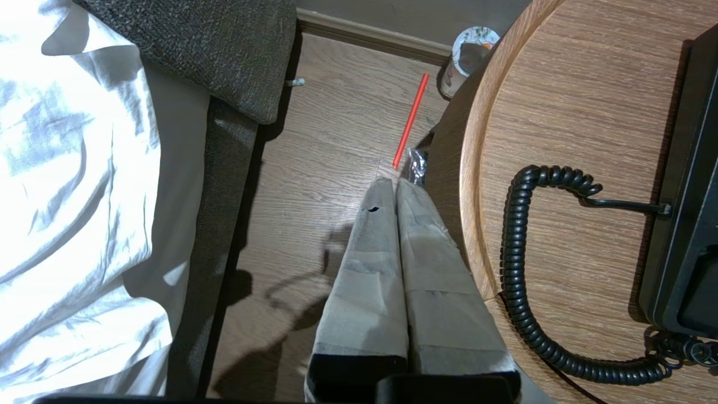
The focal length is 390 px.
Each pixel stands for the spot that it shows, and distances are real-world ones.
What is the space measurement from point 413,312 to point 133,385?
0.558m

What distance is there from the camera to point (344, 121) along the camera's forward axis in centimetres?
90.8

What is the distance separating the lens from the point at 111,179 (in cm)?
33.2

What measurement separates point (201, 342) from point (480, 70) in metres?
0.706

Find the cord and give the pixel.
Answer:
(515, 276)

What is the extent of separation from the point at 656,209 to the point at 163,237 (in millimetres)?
502

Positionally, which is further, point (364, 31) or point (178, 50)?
point (364, 31)

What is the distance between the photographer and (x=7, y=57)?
0.810ft

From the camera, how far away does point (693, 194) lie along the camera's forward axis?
25.1cm

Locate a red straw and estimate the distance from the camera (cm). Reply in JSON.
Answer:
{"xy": [411, 119], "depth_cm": 91.1}

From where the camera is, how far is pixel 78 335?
12.50 inches

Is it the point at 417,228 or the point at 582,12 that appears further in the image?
the point at 582,12

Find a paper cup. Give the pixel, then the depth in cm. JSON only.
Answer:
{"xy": [466, 57], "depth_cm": 72.2}

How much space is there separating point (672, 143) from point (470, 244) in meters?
0.165

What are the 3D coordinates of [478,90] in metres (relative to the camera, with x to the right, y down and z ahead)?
(0.090, -0.084, 0.287)

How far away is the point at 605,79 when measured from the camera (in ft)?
0.957

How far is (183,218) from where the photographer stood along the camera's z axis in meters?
0.509

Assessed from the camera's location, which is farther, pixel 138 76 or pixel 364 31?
pixel 364 31

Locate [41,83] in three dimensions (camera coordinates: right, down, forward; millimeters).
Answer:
(-225, -84, 268)

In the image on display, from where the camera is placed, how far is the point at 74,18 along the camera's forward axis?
234mm
